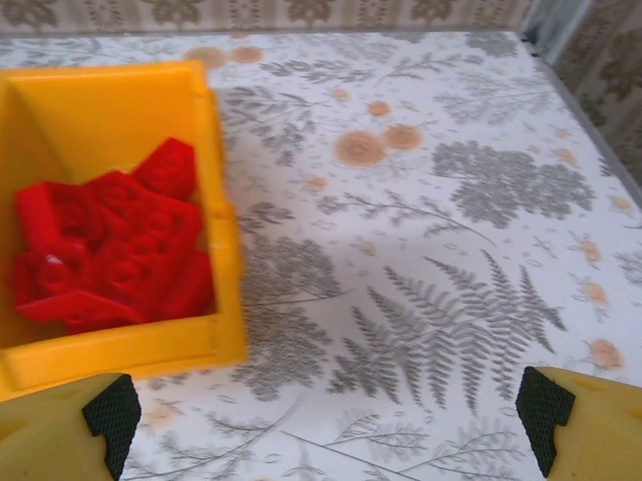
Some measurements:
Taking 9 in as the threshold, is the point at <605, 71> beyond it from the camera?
yes
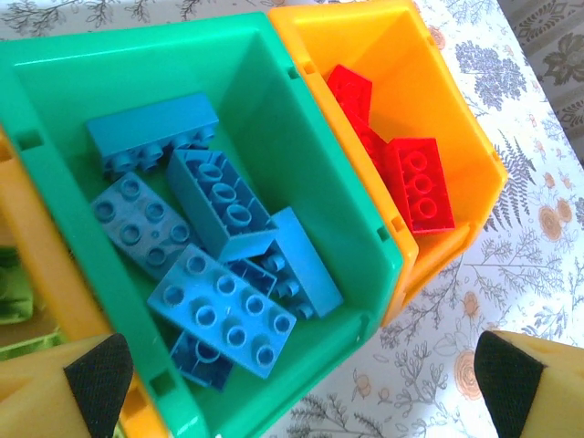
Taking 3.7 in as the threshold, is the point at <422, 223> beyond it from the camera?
yes
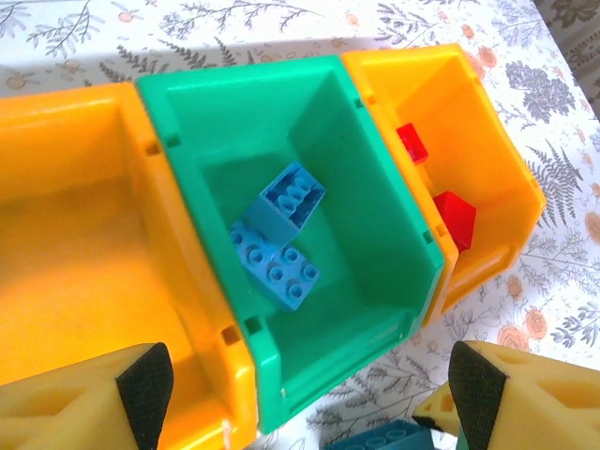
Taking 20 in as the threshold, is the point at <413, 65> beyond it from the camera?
no
